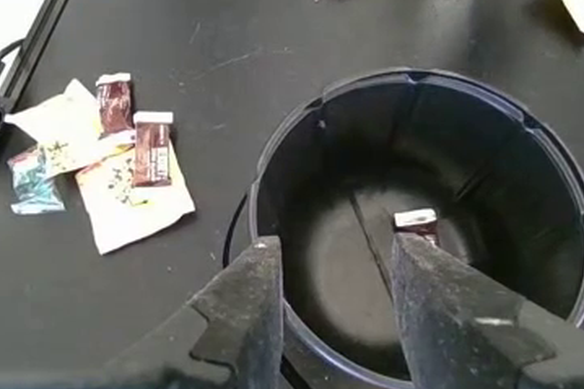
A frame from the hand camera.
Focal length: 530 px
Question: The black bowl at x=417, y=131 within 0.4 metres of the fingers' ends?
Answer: yes

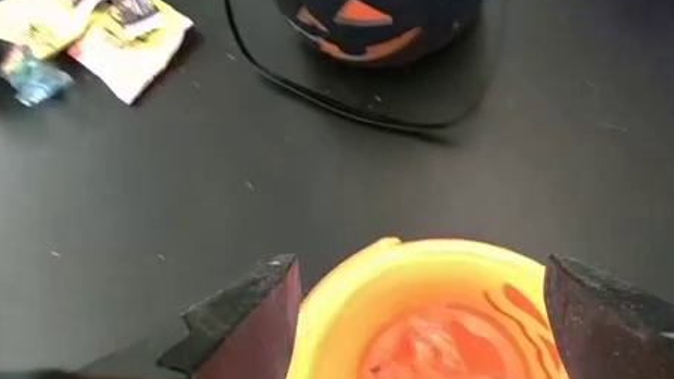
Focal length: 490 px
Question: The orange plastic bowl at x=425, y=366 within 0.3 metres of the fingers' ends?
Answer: yes

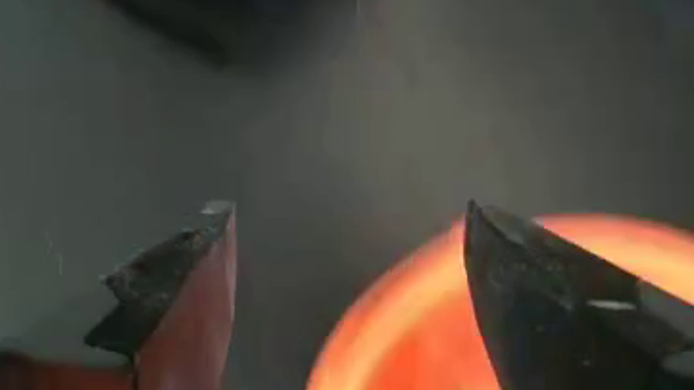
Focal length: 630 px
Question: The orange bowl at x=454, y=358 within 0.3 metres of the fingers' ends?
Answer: yes

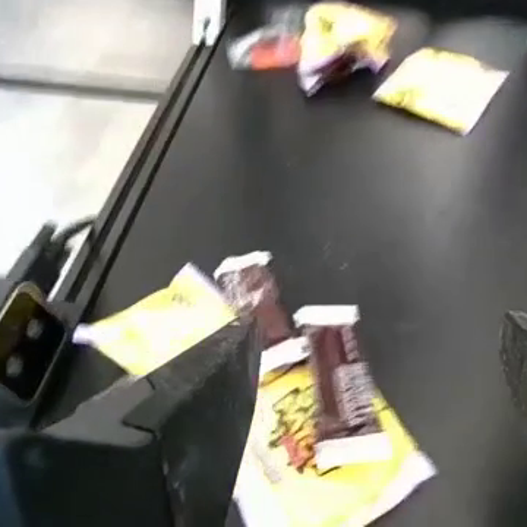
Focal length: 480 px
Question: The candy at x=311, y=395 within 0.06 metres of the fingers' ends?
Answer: no

